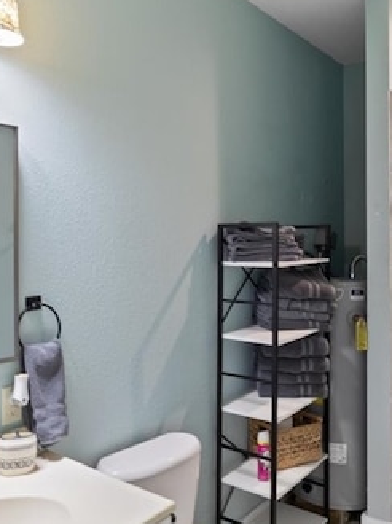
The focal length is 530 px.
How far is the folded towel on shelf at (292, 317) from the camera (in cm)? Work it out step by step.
Endpoints: (254, 314), (330, 324)
Actual size ≈ 33.7 cm
Apparent size = √((330 - 254)² + (324 - 314)²) = 77 px
Distance = focal length · actual size / apparent size = 530 · 33.7 / 77 = 232.0 cm
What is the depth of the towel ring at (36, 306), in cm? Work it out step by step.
Endpoints: (18, 315), (61, 333)
Actual size ≈ 14.2 cm
Apparent size = √((61 - 18)² + (333 - 315)²) = 47 px
Distance = focal length · actual size / apparent size = 530 · 14.2 / 47 = 160.1 cm
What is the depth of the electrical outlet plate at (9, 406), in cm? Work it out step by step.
Endpoints: (10, 386), (11, 425)
Actual size ≈ 11.4 cm
Apparent size = √((11 - 10)² + (425 - 386)²) = 39 px
Distance = focal length · actual size / apparent size = 530 · 11.4 / 39 = 154.9 cm
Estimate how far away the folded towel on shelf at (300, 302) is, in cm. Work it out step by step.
Endpoints: (256, 299), (334, 304)
Actual size ≈ 34.1 cm
Apparent size = √((334 - 256)² + (304 - 299)²) = 78 px
Distance = focal length · actual size / apparent size = 530 · 34.1 / 78 = 231.7 cm
